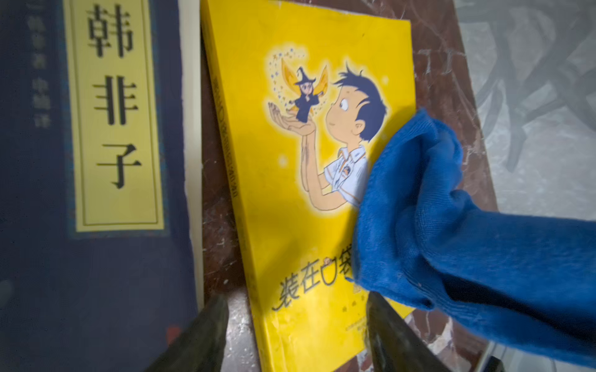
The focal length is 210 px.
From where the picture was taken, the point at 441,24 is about 27cm away.
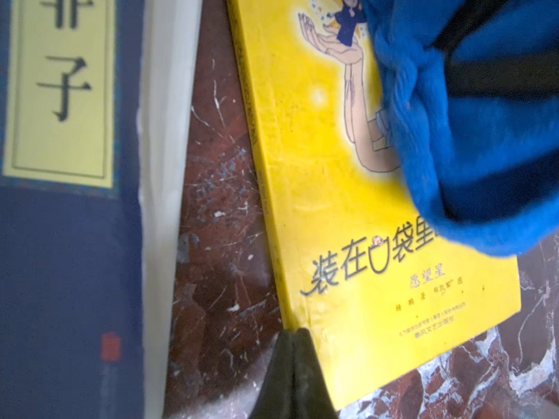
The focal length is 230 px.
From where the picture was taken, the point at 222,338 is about 10cm away.
